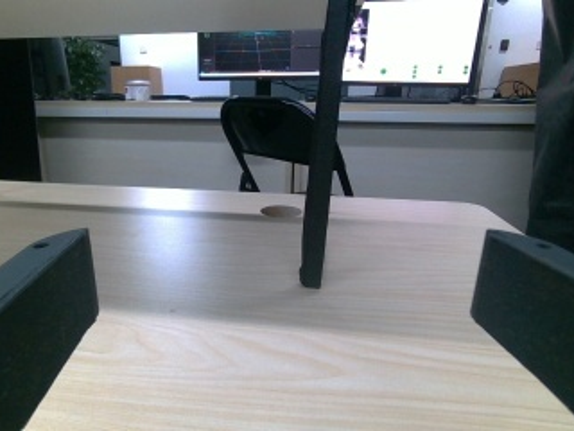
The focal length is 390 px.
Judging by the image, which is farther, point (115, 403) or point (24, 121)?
point (24, 121)

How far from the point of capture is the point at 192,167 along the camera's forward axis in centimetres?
164.4

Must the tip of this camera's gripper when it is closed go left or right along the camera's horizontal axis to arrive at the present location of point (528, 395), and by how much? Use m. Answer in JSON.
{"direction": "right", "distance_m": 0.109}

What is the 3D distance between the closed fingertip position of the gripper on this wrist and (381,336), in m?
0.138

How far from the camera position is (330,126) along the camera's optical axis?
214mm

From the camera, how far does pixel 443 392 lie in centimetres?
18.3

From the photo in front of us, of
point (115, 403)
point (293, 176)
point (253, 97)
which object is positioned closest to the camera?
point (115, 403)

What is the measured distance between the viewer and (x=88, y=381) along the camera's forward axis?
170 millimetres

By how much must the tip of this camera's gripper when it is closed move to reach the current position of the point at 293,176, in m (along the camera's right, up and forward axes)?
(0.023, 0.154, 1.395)

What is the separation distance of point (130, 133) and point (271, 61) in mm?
722

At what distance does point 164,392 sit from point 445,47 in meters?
1.849

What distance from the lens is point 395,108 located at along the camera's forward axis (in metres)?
1.531

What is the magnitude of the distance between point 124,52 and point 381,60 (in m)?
3.394

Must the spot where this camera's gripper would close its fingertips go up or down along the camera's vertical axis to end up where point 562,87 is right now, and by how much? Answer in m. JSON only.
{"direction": "up", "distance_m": 0.368}

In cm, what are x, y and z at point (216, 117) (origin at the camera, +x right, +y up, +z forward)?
(-28.7, 39.4, 155.4)

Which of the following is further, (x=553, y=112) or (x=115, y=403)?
(x=553, y=112)

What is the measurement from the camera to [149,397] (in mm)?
165

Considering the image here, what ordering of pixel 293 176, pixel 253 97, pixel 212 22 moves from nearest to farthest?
pixel 212 22 → pixel 253 97 → pixel 293 176

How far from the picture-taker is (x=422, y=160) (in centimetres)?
156.5

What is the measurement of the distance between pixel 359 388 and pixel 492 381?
0.063 meters

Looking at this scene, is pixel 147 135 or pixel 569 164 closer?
pixel 569 164

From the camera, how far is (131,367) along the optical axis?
0.183 metres

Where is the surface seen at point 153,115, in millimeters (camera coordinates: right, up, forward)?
(-555, 414, 1573)

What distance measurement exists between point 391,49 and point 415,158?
1.723 feet

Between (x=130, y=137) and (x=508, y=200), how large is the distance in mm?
1548

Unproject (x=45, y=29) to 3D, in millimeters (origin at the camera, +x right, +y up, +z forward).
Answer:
(-269, 208, 409)

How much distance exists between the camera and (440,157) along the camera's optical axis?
1556mm
